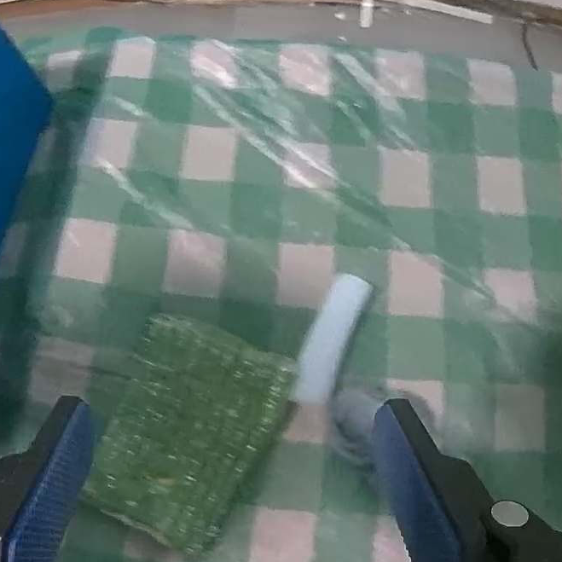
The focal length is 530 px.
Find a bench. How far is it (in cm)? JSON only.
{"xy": [511, 202], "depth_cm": 27.2}
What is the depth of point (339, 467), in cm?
24.0
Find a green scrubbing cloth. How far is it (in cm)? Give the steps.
Location: (191, 432)
Endpoints: (118, 399), (261, 469)
Apparent size = sqrt((261 - 118)^2 + (469 - 399)^2) = 159 px
Real size ≈ 7.7 cm
Depth = focal length * real size / apparent size = 530 * 7.7 / 159 = 25.7 cm
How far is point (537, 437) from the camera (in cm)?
23.0
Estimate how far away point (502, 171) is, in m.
0.28
